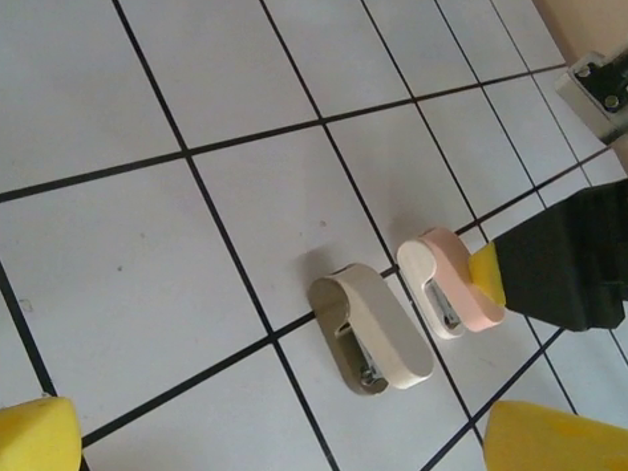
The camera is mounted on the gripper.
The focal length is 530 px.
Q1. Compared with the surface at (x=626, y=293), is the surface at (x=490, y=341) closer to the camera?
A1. Nope.

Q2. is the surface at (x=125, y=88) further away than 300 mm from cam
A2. Nope.

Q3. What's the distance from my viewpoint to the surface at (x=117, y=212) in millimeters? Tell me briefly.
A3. The surface at (x=117, y=212) has a depth from the camera of 226 mm.

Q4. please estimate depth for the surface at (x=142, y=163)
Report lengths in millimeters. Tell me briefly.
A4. From the lens, the surface at (x=142, y=163) is about 242 mm away.

